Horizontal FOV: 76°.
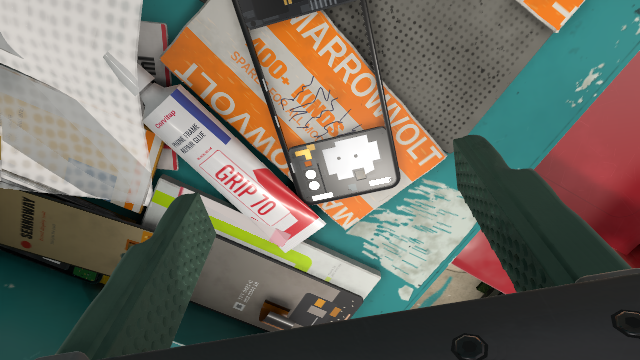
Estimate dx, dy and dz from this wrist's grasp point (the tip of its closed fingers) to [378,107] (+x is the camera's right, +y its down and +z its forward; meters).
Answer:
(0.035, -0.050, 0.113)

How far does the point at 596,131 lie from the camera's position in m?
0.649

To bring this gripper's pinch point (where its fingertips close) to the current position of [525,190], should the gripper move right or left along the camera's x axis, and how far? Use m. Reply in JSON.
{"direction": "right", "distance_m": 0.050}

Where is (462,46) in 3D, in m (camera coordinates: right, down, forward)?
(0.087, -0.082, 0.252)

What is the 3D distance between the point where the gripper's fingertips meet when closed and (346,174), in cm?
13.5

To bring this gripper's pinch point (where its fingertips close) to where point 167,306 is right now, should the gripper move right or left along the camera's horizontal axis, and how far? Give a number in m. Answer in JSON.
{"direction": "left", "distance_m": 0.045}

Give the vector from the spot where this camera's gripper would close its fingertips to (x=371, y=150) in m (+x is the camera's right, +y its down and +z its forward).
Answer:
(0.032, -0.023, 0.124)

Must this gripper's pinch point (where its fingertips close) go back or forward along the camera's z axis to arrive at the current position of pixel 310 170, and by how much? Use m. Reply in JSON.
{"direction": "forward", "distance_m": 0.133}

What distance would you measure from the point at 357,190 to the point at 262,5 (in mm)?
135

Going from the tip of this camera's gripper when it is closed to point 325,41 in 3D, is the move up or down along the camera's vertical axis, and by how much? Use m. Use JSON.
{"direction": "up", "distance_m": 0.086}

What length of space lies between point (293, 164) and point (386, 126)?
0.223 ft

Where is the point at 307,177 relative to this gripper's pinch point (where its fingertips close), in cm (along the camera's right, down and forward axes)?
(-1.1, -0.5, 13.6)

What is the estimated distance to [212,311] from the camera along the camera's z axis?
0.349m

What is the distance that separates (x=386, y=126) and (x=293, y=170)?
2.76 inches

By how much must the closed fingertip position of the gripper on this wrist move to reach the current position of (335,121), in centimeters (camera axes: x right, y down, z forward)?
(0.8, -4.2, 11.8)

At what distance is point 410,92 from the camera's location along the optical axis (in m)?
0.266

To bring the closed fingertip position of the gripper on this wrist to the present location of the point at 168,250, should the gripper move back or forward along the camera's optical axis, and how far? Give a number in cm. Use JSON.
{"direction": "back", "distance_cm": 2.9}

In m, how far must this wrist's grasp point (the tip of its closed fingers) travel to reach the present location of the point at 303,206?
0.145

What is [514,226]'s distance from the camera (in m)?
0.095

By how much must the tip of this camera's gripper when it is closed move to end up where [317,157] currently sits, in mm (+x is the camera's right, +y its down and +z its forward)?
(-4, -19, 128)
